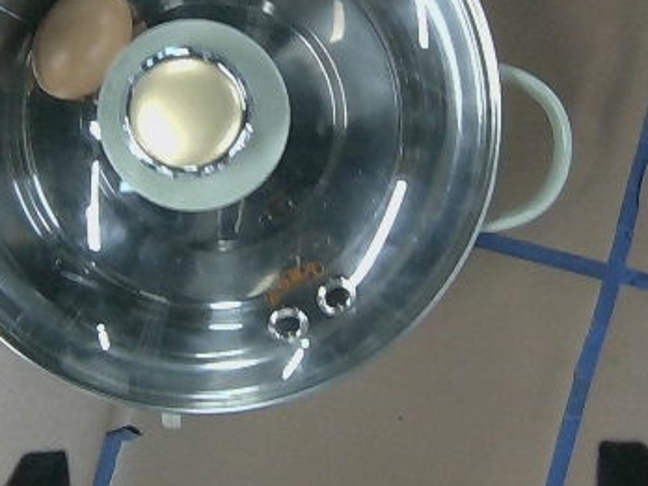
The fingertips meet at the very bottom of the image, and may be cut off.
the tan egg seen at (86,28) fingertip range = 29.0 cm
